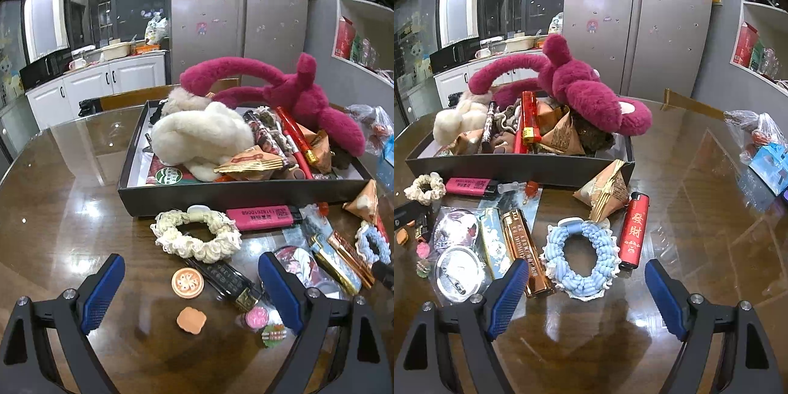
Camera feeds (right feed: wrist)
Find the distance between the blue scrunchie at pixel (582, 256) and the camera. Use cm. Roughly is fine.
15
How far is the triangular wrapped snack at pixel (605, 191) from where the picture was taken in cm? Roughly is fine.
15
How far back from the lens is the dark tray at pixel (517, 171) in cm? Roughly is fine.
18
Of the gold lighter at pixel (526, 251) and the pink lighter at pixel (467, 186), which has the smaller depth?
gold lighter
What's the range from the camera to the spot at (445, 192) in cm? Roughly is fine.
18
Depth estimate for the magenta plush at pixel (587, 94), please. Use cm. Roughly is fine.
17
